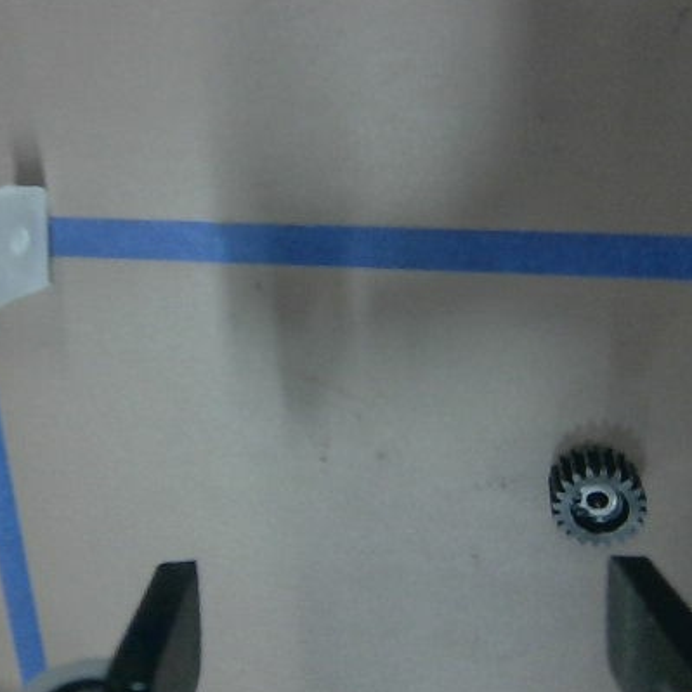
would the bearing gear be more than 0.9 cm across
Write 1 for yes and 0 for no.

1

Depth reading at the bearing gear? Report lengths in cm. Leave out the unit.

18.9

